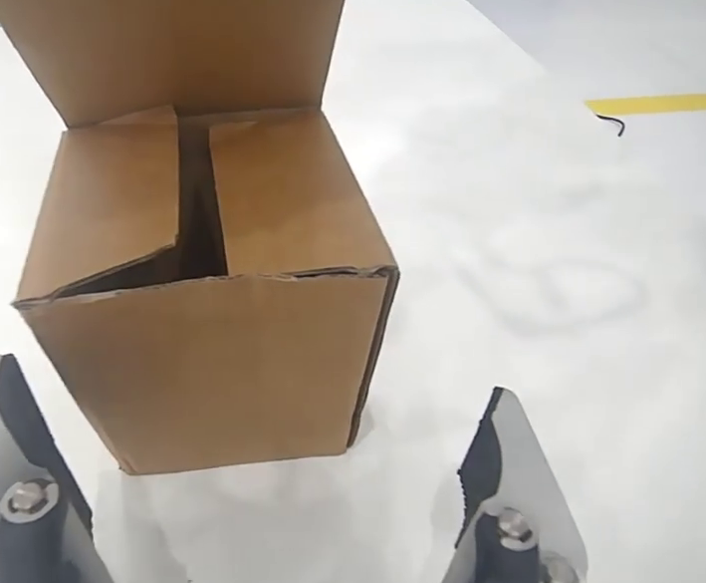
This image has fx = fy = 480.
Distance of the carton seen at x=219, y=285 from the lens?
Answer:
Close to 9.7 centimeters.
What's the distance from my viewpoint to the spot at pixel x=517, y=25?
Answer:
It's 223.8 centimeters away.
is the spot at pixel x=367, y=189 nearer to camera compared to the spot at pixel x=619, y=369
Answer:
nope
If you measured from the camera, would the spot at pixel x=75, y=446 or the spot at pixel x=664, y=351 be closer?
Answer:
the spot at pixel x=75, y=446
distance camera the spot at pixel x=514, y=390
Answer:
19.3 centimeters, roughly.
